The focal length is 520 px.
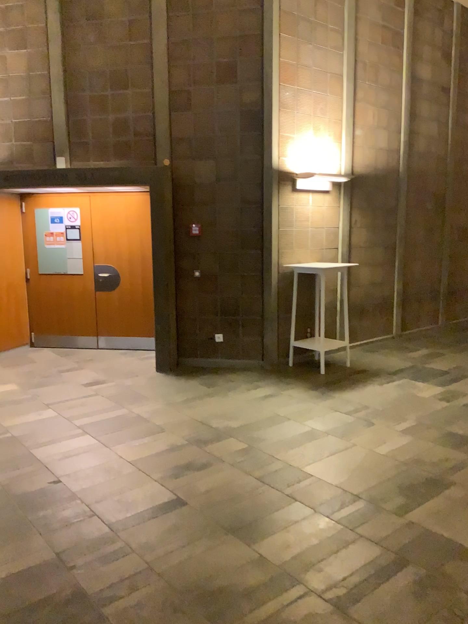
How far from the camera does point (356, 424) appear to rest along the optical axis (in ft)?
13.6

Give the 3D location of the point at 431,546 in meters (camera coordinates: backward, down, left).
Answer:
(-2.53, 1.18, -0.97)

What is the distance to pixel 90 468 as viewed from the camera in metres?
3.38

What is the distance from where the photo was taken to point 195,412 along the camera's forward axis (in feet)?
14.6

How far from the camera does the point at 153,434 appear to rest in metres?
3.95

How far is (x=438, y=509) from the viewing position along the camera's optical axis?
9.37ft

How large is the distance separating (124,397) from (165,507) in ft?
6.74

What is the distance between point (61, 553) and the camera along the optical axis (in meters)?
2.49

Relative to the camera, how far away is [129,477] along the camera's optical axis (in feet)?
10.6

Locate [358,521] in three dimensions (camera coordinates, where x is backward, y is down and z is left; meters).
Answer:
(-2.74, 1.14, -0.66)

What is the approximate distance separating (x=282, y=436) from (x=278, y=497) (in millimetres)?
912

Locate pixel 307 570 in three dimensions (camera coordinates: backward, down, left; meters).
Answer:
(-2.35, 1.20, -0.34)

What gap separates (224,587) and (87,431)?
2.08m

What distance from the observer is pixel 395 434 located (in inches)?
154

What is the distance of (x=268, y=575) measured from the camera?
2320 millimetres
